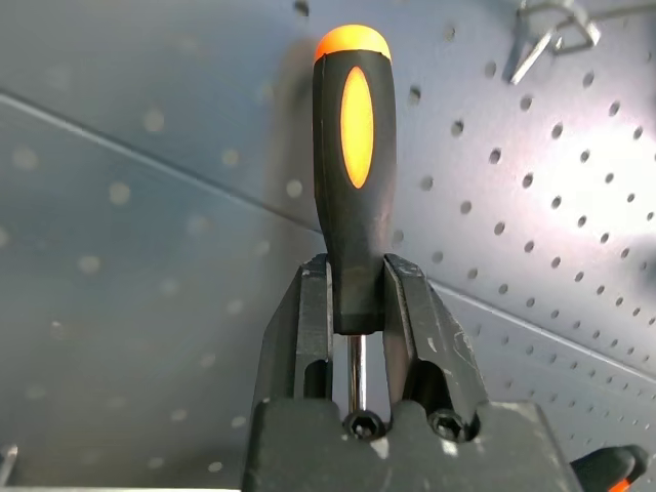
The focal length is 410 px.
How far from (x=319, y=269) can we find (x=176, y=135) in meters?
0.061

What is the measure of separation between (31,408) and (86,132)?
95mm

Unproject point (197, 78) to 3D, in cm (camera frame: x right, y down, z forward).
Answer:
(-3.8, -5.1, 12.1)

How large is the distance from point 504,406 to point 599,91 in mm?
182

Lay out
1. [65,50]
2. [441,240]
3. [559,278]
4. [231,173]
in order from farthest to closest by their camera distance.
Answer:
[559,278]
[441,240]
[231,173]
[65,50]

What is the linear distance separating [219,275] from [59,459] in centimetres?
9.0

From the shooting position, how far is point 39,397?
13.5cm

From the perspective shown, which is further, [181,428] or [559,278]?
[559,278]

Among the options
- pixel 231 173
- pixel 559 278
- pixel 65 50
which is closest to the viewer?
pixel 65 50

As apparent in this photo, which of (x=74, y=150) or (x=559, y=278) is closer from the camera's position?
(x=74, y=150)

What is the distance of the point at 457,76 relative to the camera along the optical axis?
0.504 ft

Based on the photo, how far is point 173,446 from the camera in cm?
16.3

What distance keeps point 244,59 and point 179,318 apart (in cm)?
9.0

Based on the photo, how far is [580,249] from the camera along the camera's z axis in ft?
0.719

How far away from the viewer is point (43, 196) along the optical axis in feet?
0.380

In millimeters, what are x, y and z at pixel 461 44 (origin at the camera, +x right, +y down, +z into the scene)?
(52, -75, 150)

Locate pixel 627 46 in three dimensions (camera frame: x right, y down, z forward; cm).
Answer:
(13.8, -9.1, 18.2)

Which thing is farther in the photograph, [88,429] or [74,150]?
[88,429]

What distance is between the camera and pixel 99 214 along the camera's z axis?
123 mm

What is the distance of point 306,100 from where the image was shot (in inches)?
5.44

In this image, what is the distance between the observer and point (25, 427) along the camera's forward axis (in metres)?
0.137

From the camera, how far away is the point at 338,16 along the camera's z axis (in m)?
0.132

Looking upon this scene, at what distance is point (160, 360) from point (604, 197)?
229 mm
